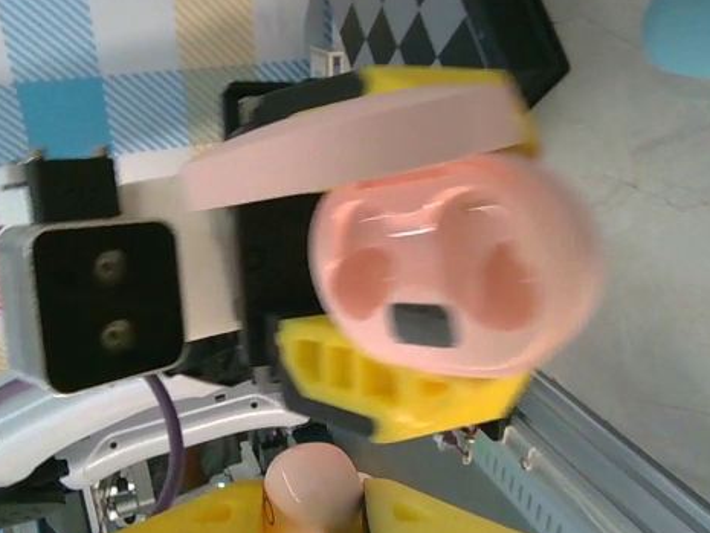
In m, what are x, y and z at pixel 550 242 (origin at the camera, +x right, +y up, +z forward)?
(0.030, 0.004, 0.095)

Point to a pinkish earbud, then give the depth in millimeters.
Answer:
(313, 510), 80 millimeters

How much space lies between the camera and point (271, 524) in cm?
8.3

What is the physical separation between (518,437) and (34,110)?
1.891 feet

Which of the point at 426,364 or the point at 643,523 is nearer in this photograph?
the point at 426,364

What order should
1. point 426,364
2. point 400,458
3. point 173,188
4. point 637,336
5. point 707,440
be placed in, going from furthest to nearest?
point 400,458 → point 637,336 → point 707,440 → point 173,188 → point 426,364

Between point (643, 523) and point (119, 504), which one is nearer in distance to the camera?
point (643, 523)

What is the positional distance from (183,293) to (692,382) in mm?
286

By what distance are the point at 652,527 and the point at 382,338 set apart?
33.5cm

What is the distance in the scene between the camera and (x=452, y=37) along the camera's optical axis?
1.311 ft

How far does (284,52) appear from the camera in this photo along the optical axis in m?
0.709

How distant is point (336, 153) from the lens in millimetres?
79

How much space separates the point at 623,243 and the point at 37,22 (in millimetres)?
580

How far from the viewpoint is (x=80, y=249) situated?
0.141m

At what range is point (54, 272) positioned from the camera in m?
0.136

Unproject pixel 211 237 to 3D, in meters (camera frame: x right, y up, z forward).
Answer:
(-0.045, 0.009, 0.185)

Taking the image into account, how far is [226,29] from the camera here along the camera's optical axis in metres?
0.672

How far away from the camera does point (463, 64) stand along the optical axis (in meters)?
0.395
